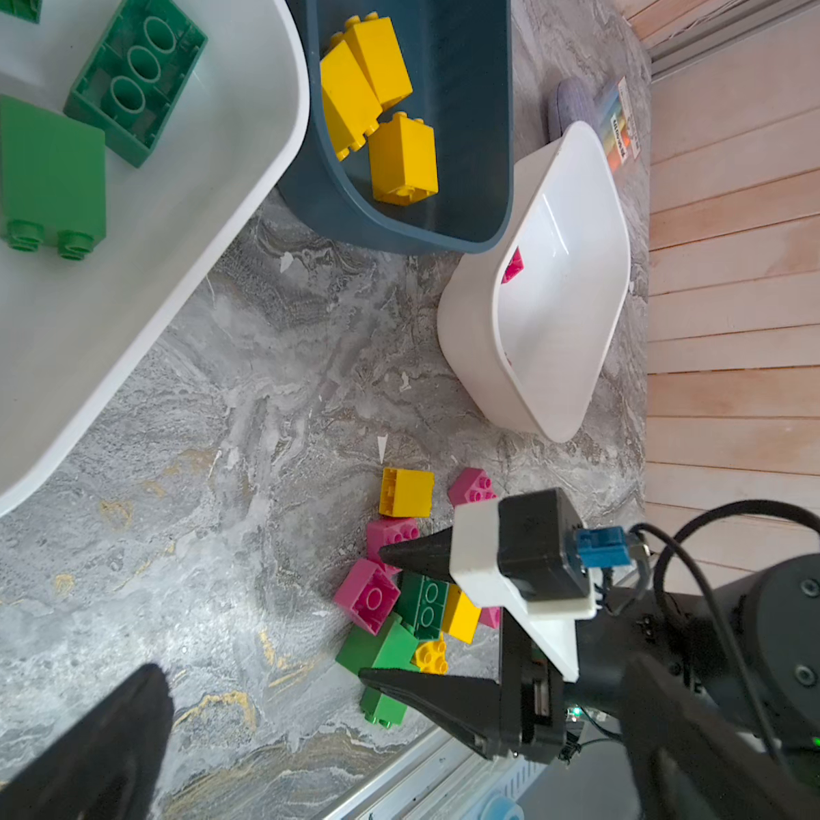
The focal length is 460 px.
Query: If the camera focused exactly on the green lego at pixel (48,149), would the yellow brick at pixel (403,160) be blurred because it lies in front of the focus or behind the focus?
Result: Behind the focus
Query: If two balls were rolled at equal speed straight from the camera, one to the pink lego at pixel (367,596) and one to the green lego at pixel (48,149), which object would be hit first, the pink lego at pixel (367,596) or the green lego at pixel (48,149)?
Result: The green lego
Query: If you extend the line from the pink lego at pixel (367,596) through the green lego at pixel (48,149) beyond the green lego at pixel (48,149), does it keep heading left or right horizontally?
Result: Left
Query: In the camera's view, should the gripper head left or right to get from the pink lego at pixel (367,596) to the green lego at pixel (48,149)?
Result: Left
